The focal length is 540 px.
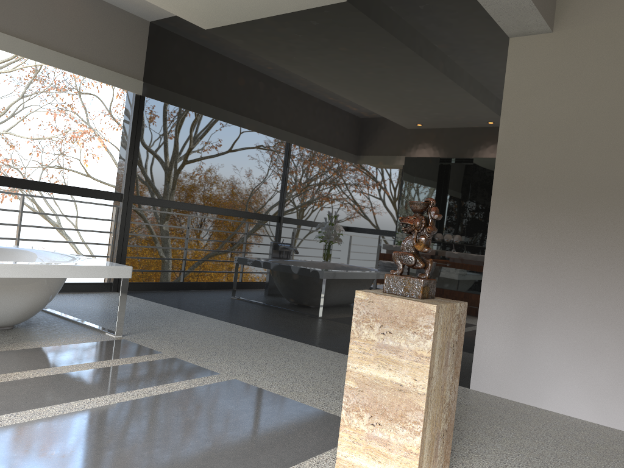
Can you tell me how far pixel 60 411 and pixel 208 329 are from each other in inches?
85.0

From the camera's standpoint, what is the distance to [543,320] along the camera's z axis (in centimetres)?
329

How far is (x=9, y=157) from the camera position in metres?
6.52

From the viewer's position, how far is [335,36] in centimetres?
441

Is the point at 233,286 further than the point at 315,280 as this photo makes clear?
Yes

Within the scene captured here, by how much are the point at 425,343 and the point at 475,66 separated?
2470 millimetres

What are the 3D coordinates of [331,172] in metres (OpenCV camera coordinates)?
(0.15, -0.45, 4.33)

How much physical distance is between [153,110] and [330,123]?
238 cm

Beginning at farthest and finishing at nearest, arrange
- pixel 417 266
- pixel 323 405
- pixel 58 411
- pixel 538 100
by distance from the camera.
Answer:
pixel 538 100, pixel 323 405, pixel 58 411, pixel 417 266

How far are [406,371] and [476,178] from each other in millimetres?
2068

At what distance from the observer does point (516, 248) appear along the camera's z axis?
3.42 meters

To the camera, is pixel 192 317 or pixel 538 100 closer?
pixel 538 100

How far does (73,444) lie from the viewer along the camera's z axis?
2.02 meters

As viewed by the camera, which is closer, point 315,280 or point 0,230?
point 315,280

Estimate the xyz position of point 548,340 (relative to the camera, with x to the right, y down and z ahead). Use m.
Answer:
(1.43, 0.67, 3.26)

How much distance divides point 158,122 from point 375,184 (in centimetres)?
279

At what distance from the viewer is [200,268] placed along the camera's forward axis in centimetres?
516

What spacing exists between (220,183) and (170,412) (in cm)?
291

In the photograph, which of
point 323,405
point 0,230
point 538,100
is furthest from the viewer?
point 0,230

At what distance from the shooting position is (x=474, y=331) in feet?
11.6

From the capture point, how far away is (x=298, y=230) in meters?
4.48

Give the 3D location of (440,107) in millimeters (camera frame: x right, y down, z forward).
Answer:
(907, -852, 3802)

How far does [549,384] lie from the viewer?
3242 mm
